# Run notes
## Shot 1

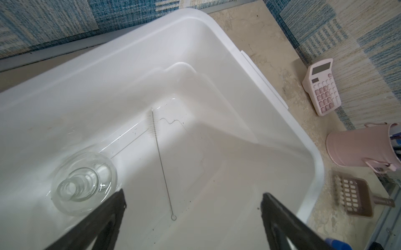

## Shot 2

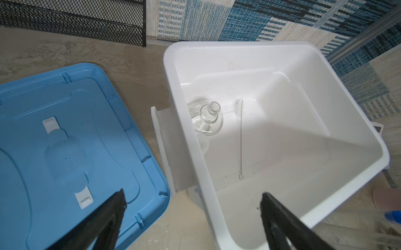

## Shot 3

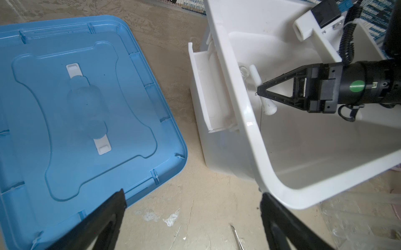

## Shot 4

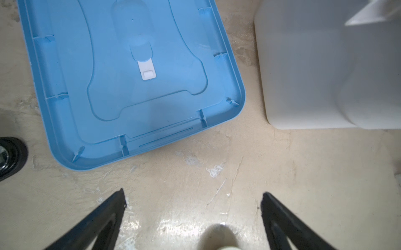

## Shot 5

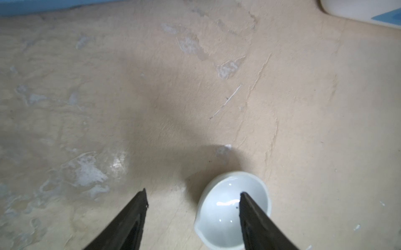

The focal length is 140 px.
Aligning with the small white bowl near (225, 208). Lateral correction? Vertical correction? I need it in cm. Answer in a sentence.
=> Along its own axes, the gripper should go toward the small white bowl near (225, 208) by 3.0 cm to the right and 3.2 cm down.
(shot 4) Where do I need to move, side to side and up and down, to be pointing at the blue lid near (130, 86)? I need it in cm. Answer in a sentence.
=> Before approaching the blue lid near (130, 86), the arm must first move 8.0 cm to the left and 4.2 cm up.
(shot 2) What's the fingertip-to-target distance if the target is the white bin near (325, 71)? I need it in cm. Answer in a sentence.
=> The white bin near (325, 71) sits 34.8 cm from the gripper's fingertips.
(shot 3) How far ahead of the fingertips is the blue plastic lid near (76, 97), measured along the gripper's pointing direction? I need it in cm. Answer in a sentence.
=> Measured along the approach axis, the fingertips are short of the blue plastic lid near (76, 97) by 17.0 cm.
